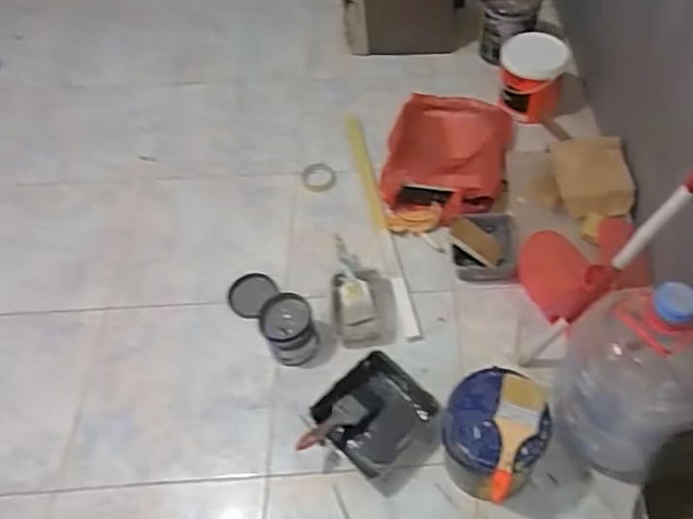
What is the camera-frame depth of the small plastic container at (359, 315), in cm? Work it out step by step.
Edges: (363, 272), (363, 348)
True span across the view ≈ 17.5 cm
Apparent span = 348 - 272 = 76 px
Focal length ≈ 610 px
Distance from the camera = focal length · true span / apparent span = 610 · 17.5 / 76 = 140.5 cm
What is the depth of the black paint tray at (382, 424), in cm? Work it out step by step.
Edges: (336, 381), (420, 458)
True span across the view ≈ 23.3 cm
Apparent span = √((420 - 336)² + (458 - 381)²) = 114 px
Distance from the camera = focal length · true span / apparent span = 610 · 23.3 / 114 = 124.7 cm
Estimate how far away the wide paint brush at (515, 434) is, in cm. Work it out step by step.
Edges: (528, 377), (500, 503)
True span across the view ≈ 21.7 cm
Apparent span = √((528 - 500)² + (503 - 377)²) = 129 px
Distance from the camera = focal length · true span / apparent span = 610 · 21.7 / 129 = 102.6 cm
